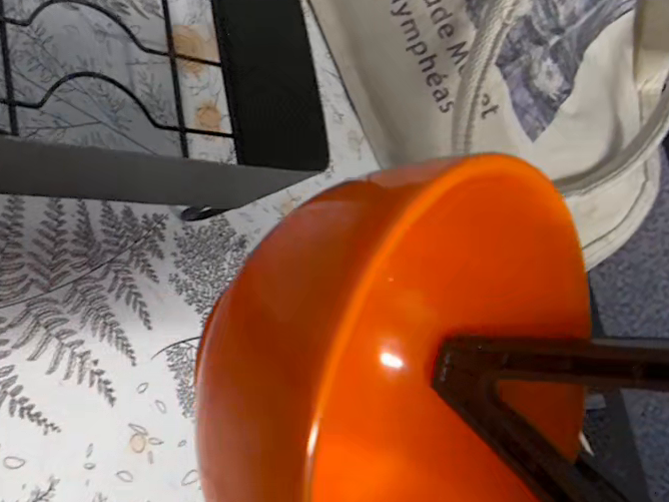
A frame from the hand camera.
**Answer this for the image: the spot at (129,145) closer to the camera than the spot at (62,326)? Answer yes or no.**
No

**Tell me: the spot at (206,433) or the spot at (580,182), which is nearer the camera?**
spot at (206,433)

**What's the camera depth reading for the spot at (459,331)? I need it in inches. Just the number.**
8.4

**Which object lies further away from the lens, the spot at (343,294) or the spot at (629,161)?**
spot at (629,161)

**The spot at (459,331) from the spot at (62,326), distance? I need it in inches. Just the number.**
5.7

